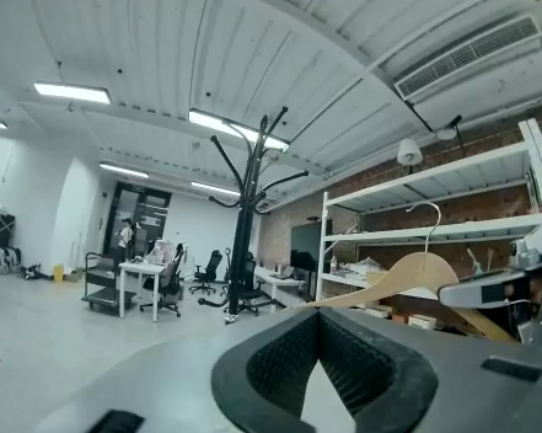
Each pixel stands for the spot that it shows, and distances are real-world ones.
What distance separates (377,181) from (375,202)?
0.576m

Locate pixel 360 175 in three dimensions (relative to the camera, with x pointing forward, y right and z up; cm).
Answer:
(252.3, 132.9, 63.5)

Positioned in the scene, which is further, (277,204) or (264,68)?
(277,204)

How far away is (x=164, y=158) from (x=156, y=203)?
2.019 metres

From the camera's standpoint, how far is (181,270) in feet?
9.811

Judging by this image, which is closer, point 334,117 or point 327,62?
point 327,62

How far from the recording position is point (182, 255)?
2944 mm

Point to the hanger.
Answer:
[414,274]

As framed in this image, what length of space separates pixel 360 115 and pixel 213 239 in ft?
16.746

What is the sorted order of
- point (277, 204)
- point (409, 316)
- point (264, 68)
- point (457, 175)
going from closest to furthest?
point (457, 175), point (409, 316), point (264, 68), point (277, 204)

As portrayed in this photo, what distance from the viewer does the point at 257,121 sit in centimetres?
240.4

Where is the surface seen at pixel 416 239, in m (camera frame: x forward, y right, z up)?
(1.380, 1.334, -0.216)

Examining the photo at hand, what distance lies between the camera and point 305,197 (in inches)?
159.32

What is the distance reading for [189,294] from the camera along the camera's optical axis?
4.114 m

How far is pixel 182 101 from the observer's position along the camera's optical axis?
2171 mm

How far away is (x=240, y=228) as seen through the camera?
0.624 metres

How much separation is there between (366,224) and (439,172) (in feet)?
4.407

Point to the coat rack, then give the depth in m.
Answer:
(245, 226), 0.625 m

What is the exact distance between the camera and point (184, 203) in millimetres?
5639
